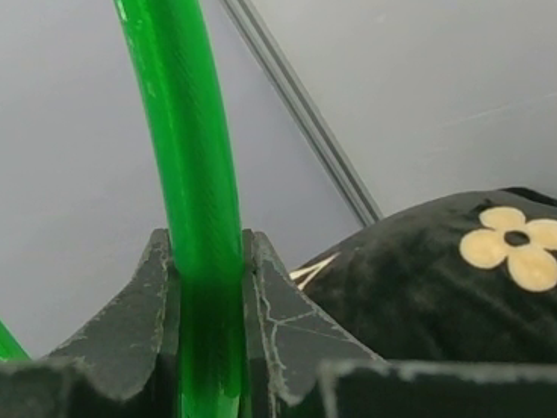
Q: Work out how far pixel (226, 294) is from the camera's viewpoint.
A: About 4.5 inches.
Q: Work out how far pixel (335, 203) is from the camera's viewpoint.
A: About 41.8 inches.
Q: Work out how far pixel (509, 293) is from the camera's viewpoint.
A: About 23.1 inches.
